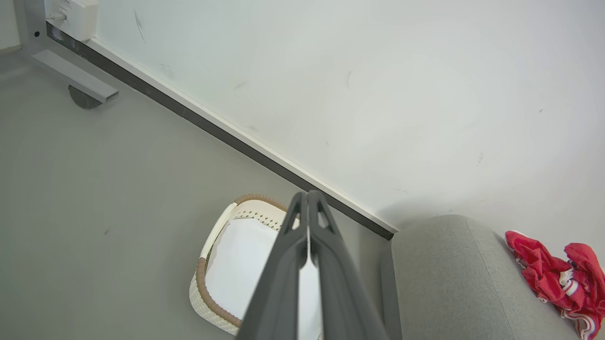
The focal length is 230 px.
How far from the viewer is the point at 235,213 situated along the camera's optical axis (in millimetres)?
469

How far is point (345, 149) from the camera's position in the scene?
0.67 meters

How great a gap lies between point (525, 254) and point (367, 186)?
0.42 metres

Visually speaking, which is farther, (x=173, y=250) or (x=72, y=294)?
(x=173, y=250)

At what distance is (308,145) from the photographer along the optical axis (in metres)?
0.68

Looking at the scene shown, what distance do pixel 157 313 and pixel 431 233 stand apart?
657mm

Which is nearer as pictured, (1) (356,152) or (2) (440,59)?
(2) (440,59)

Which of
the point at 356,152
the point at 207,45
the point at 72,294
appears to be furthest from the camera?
the point at 356,152

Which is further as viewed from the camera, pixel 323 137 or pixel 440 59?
pixel 323 137

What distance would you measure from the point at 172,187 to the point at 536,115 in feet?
2.90

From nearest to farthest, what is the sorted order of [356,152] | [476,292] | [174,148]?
[476,292], [174,148], [356,152]

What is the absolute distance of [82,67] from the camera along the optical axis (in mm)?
565

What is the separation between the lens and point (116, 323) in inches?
13.89

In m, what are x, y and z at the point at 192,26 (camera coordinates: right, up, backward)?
(-0.253, 0.349, -0.513)

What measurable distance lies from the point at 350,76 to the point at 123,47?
22.67 inches

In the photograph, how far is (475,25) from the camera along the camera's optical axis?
438mm

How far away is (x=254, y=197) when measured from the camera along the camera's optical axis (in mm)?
462

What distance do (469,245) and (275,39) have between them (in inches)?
26.00

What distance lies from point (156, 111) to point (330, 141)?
0.49m

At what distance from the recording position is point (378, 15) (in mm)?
454

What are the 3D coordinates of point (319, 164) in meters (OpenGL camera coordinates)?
(0.051, 0.048, -0.725)

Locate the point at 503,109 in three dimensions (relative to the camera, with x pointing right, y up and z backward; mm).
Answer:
(479, 168, -533)

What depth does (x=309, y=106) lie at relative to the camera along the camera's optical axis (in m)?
0.60
